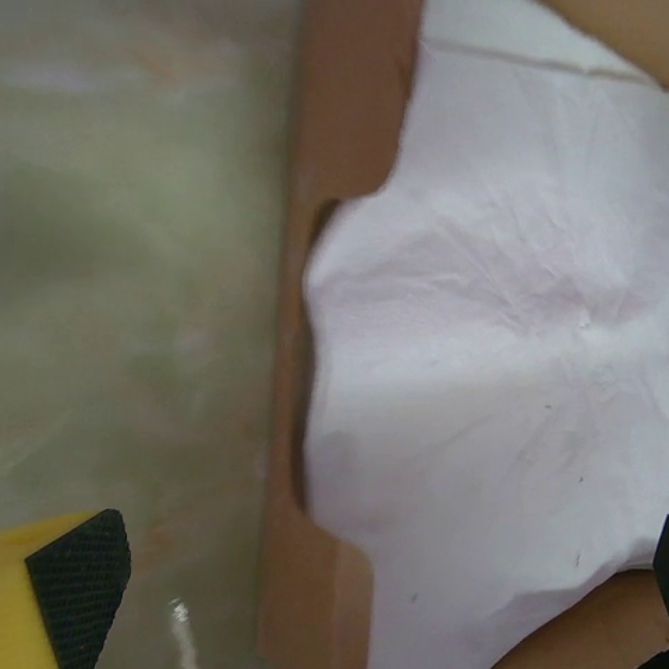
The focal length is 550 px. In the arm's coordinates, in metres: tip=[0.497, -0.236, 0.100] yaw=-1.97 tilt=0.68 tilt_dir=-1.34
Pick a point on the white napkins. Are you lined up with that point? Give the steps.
White napkins: at (537, 349)
Where the gripper would land if it went straight down: (243, 404)
Gap right in the image ≈ 0.086 m
Gap up in the image ≈ 0.015 m
Image right, in the arm's axes = (cos(yaw), sin(yaw)) = (cos(-1.97), sin(-1.97)) = (-0.389, -0.921)
Image up, in the arm's axes = (-sin(yaw), cos(yaw)) = (0.921, -0.389)
Move = gap right · image right + gap up · image up = 0.086 · (-0.389, -0.921) + 0.015 · (0.921, -0.389) = (-0.020, -0.085) m
Target = tip + move = (0.497, -0.236) + (-0.020, -0.085) = (0.477, -0.321) m
Length of the move = √((-0.020)² + (-0.085)²) = 0.087 m
Lined up (within 0.02 m)? 0.087 ≥ 0.02, so no
